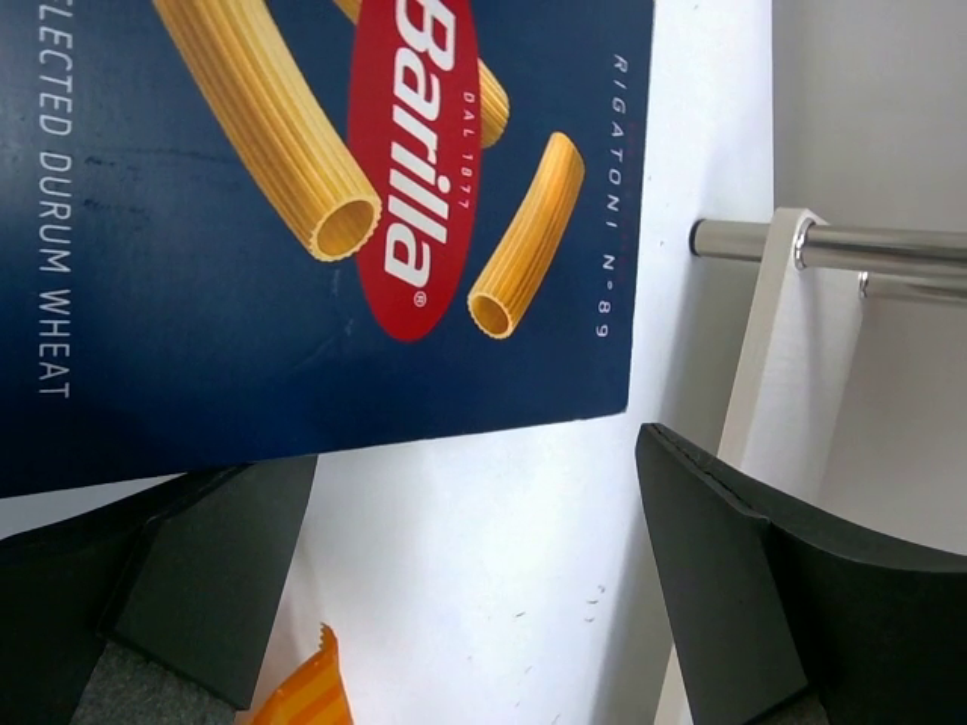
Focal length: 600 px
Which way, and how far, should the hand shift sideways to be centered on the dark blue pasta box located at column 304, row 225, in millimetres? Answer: 28 left
